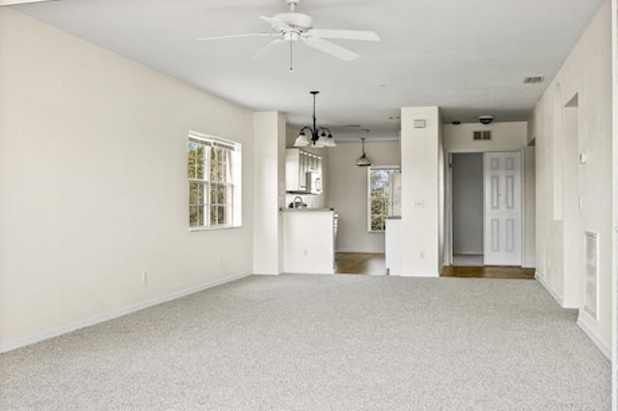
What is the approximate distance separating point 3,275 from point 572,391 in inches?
149

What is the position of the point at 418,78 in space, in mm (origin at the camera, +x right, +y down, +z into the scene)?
(1231, -1432, 7038)

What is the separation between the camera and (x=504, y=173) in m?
10.8

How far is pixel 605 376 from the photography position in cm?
381

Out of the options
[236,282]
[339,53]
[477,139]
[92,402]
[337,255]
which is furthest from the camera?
[337,255]

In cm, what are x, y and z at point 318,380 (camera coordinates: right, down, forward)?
(6, 104, 371)

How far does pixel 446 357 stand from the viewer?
428 cm

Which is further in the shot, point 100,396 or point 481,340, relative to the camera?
point 481,340

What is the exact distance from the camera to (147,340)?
479 cm

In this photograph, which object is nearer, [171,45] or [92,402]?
[92,402]

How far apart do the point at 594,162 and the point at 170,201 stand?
168 inches

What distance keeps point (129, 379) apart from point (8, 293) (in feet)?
4.45

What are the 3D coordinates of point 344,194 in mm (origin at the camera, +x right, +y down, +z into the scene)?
(773, -240, 13802)

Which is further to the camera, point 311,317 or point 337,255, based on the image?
point 337,255

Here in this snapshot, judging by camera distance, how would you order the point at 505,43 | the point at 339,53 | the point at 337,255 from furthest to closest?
the point at 337,255 → the point at 505,43 → the point at 339,53

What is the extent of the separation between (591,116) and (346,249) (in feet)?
29.4

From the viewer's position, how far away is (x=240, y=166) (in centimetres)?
878

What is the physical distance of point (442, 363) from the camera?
414 cm

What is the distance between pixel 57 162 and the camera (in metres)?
4.99

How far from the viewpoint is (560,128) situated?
23.0 ft

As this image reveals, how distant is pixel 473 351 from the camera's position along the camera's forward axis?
176 inches

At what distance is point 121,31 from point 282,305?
317 cm

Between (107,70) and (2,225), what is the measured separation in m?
1.86
